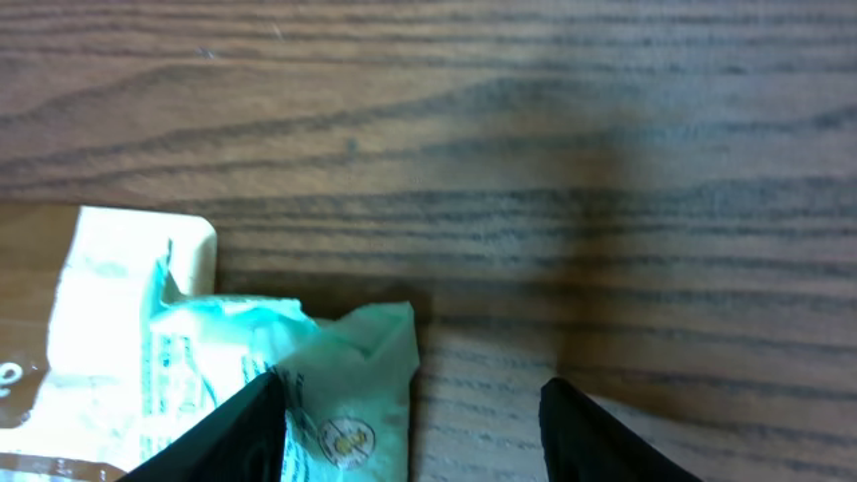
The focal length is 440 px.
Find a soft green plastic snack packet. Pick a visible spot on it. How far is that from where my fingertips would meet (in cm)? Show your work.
Where the fingertips would meet: pixel (423, 398), depth ≈ 9.5 cm
Soft green plastic snack packet: pixel (343, 362), depth ≈ 8.9 cm
Forward = object depth - fingertip depth = 8.9 - 9.5 = -0.6 cm
Right of the fingertips ≈ -1.7 cm
Down from the fingertips ≈ -0.9 cm
Distance = √(forward² + right² + down²) = √((-0.6)² + (-1.7)² + (-0.9)²) = 2.0 cm
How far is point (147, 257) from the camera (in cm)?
13.0
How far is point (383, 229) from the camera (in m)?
0.114
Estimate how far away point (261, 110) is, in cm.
12.0
